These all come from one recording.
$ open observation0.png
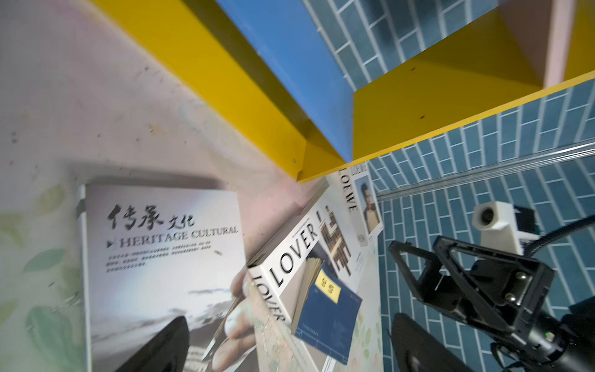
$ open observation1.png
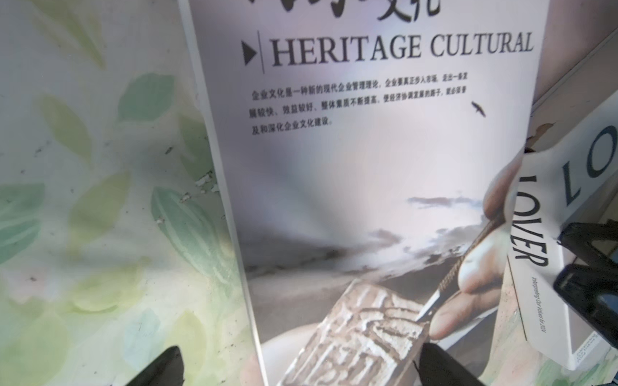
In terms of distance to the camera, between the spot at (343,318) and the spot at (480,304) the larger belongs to the spot at (480,304).
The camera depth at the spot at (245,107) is 8.4 centimetres.
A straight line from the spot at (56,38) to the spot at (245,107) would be 7.8 centimetres long.
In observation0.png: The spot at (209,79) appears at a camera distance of 35.3 centimetres.
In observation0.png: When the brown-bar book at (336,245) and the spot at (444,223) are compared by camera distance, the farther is the spot at (444,223).
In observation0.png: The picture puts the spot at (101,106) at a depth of 24.3 centimetres.
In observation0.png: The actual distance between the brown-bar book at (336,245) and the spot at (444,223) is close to 52.1 centimetres.
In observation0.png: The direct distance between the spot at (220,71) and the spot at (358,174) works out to 50.3 centimetres.
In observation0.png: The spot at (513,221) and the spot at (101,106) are 47.7 centimetres apart.
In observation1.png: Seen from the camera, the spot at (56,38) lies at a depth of 9.2 centimetres.
